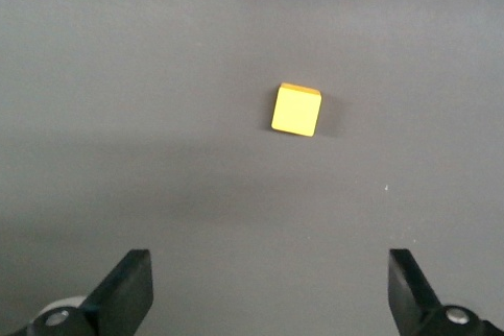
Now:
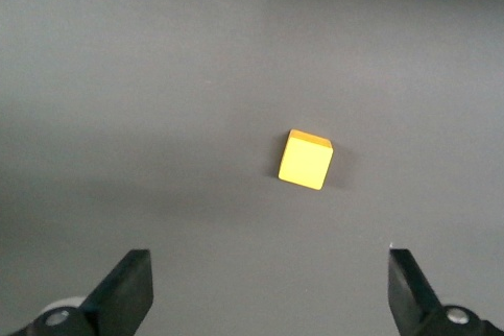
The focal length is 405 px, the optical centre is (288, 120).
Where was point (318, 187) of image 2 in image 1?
[310, 134]
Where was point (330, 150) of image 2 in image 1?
[319, 98]
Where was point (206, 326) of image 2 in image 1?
[217, 277]
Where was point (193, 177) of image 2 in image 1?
[193, 137]
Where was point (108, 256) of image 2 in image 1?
[119, 217]
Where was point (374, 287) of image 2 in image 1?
[373, 230]
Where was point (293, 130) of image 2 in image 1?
[283, 83]
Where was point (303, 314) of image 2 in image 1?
[307, 260]
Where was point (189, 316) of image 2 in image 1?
[200, 269]
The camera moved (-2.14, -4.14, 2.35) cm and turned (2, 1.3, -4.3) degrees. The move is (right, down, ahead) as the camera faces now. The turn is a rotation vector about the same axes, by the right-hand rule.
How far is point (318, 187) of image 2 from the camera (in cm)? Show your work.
Same point in image 1: (310, 134)
Lens distortion: small
Without the rotation = (310, 134) rotated by (-2, -1.3, 4.3) degrees = (299, 149)
Disparity in y = 149 - 187 = -38 px
Pixels from centre = 149 - 120 = 29 px
Depth = (focal length * move down - pixels from centre * move ahead) / disparity = (405 * (-4.14) - 29 * 2.35) / (-38) = (-1676.7 - 68.15) / (-38) = -1744.85 / (-38) = 45.9 cm
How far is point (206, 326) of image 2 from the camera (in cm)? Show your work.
Same point in image 1: (217, 277)
Lens distortion: small
Without the rotation = (217, 277) rotated by (-2, -1.3, 4.3) degrees = (194, 288)
Disparity in y = 288 - 326 = -38 px
Pixels from centre = 288 - 120 = 168 px
Depth = (focal length * move down - pixels from centre * move ahead) / disparity = (405 * (-4.14) - 168 * 2.35) / (-38) = (-1676.7 - 394.8) / (-38) = -2071.5 / (-38) = 54.5 cm
